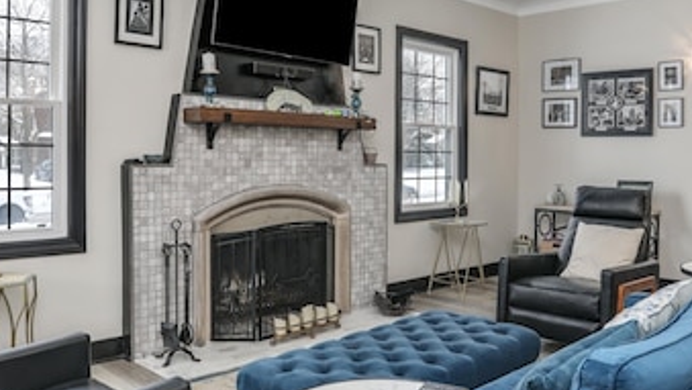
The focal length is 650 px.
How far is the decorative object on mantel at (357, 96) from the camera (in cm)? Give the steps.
Opposite edges: (356, 72), (356, 115)
Physical size ≈ 33.5 cm
Size in the image = 115 - 72 = 43 px
Depth = focal length · physical size / size in the image = 650 · 33.5 / 43 = 506.4 cm
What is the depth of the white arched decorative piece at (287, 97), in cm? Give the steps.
Opposite edges: (265, 101), (314, 104)
Physical size ≈ 35.0 cm
Size in the image = √((314 - 265)² + (104 - 101)²) = 49 px
Depth = focal length · physical size / size in the image = 650 · 35.0 / 49 = 464.3 cm
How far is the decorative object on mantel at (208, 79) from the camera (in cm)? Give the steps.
Opposite edges: (210, 51), (208, 102)
Physical size ≈ 32.9 cm
Size in the image = √((210 - 208)² + (102 - 51)²) = 51 px
Depth = focal length · physical size / size in the image = 650 · 32.9 / 51 = 419.3 cm
